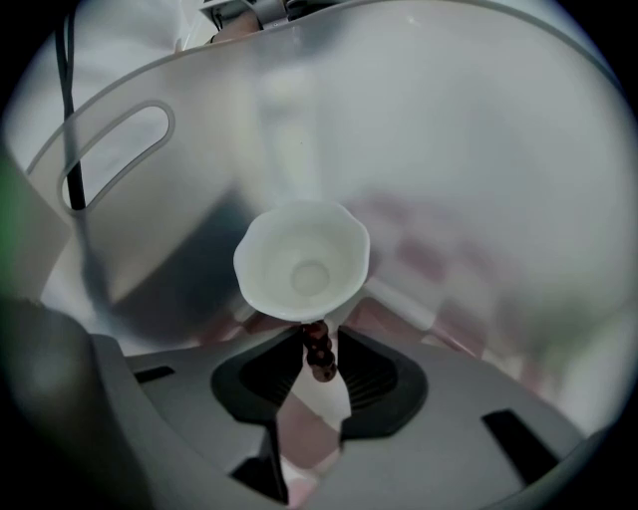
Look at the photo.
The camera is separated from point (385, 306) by 15cm.
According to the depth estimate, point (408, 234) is 12cm from the camera.
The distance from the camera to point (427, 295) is 13cm.
